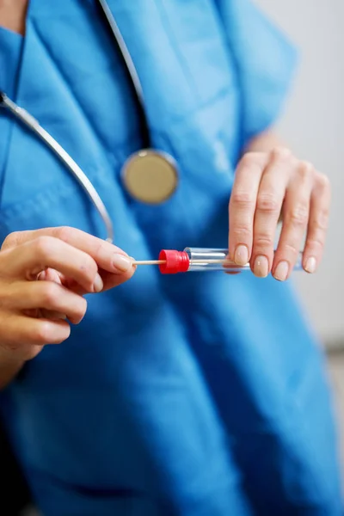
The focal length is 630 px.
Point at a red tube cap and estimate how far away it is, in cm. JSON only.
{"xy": [174, 261], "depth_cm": 43.9}
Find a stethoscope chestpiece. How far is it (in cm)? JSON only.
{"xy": [150, 176], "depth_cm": 48.5}
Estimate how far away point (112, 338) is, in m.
0.507
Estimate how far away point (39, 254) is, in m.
0.385
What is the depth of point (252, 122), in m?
0.553
